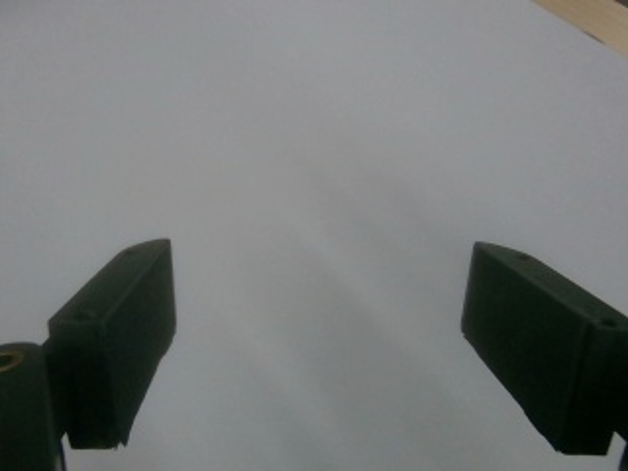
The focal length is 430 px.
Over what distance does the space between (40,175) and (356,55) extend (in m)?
0.229

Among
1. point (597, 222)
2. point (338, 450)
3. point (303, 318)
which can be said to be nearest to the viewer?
point (338, 450)

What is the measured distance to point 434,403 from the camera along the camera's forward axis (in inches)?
8.14

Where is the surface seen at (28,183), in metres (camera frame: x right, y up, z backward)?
(-0.170, 0.031, -0.240)

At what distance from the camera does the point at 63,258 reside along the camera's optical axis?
0.220m

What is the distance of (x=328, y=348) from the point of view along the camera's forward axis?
0.214 metres

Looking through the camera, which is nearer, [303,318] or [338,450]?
[338,450]

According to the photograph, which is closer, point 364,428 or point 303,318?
point 364,428

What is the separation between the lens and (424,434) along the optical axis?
0.654 ft

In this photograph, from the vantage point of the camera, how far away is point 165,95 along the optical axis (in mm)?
281

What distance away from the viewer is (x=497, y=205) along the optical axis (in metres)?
0.264

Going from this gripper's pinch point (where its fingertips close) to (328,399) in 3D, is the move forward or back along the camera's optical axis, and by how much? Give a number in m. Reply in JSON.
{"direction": "forward", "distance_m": 0.090}

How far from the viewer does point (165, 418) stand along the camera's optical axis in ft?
0.626

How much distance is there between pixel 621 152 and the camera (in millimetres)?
292

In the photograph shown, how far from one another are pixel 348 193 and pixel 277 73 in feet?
0.355

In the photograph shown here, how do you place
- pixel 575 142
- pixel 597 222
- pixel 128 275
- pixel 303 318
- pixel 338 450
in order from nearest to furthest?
pixel 128 275 < pixel 338 450 < pixel 303 318 < pixel 597 222 < pixel 575 142

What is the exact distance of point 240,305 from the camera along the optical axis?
219 millimetres

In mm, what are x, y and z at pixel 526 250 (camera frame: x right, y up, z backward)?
(120, -8, -251)

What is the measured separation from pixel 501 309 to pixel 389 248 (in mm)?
152

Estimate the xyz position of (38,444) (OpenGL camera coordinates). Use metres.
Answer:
(-0.032, -0.024, -0.046)

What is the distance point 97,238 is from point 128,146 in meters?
0.066

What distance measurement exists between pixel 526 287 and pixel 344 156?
0.197 m

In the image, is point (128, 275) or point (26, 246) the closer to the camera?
point (128, 275)

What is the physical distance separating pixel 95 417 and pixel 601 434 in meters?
0.084

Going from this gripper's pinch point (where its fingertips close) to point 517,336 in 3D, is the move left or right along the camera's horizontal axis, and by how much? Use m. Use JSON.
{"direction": "right", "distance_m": 0.040}

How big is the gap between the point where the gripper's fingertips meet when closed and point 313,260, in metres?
0.123

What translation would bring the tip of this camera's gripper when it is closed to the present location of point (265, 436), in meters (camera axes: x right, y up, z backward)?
(-0.022, -0.085, -0.079)
